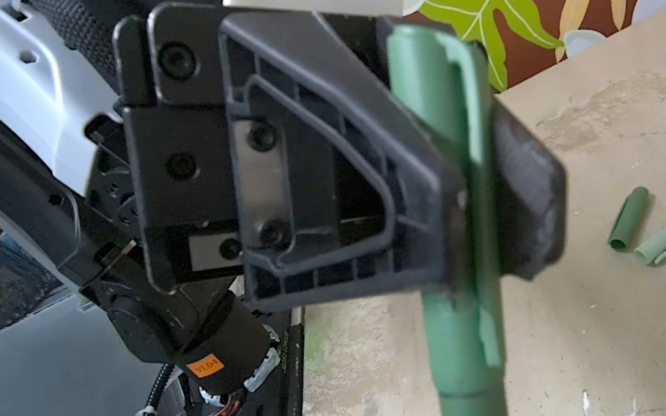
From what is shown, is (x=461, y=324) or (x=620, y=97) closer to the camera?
(x=461, y=324)

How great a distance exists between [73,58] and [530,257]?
0.239 m

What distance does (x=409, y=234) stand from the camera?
7.5 centimetres

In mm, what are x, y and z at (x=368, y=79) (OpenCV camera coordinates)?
(7, -21, 91)

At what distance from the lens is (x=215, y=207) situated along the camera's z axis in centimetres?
13.8

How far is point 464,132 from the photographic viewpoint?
78 mm

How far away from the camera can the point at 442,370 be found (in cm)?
7.5

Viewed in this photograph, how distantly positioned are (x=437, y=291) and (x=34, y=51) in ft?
0.790

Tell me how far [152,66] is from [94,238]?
22.9 cm

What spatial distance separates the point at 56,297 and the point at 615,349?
0.757 m

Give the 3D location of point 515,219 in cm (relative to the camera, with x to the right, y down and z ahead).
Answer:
(2.8, 0.2, 7.2)

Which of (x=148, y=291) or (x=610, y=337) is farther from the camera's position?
(x=148, y=291)

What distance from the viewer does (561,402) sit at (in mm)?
267

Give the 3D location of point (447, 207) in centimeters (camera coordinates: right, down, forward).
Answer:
(1.5, 0.0, 6.4)

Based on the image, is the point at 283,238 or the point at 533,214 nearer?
the point at 533,214

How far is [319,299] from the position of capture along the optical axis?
10.8 centimetres

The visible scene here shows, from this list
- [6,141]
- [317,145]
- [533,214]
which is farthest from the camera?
[6,141]

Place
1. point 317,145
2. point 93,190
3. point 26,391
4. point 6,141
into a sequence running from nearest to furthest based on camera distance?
point 317,145
point 93,190
point 6,141
point 26,391

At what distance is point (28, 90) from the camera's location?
258mm

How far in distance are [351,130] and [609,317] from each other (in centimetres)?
27.7

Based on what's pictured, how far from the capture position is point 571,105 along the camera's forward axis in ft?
1.618

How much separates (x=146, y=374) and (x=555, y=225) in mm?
521

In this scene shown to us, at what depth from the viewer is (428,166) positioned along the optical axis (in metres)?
0.067
